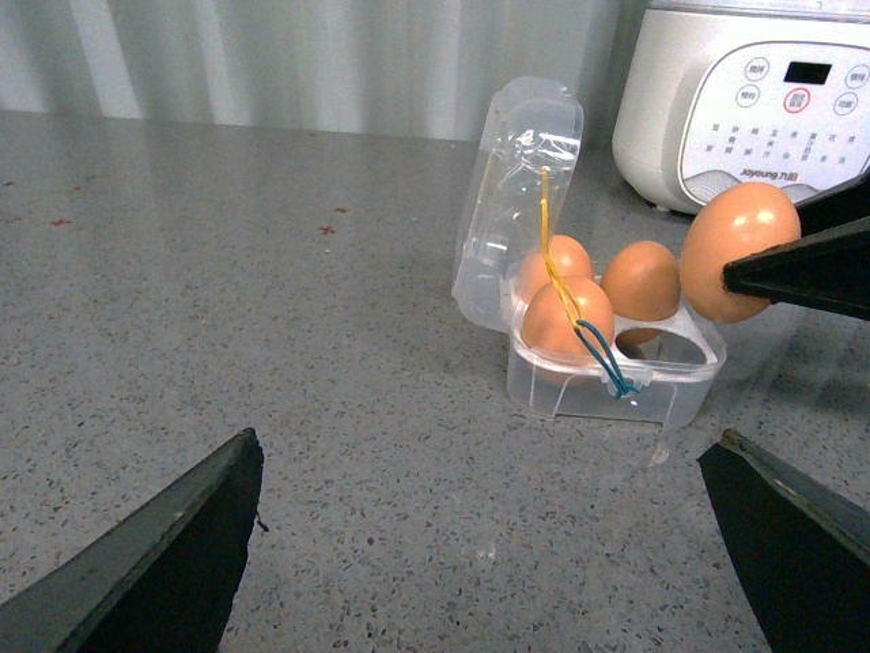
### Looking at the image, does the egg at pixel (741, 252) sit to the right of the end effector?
yes

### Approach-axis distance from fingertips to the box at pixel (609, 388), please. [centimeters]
11.7cm

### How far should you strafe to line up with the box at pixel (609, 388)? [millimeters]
right 68mm

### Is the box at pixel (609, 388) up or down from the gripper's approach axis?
down

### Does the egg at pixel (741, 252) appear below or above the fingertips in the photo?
above

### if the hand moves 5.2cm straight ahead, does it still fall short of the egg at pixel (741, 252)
yes

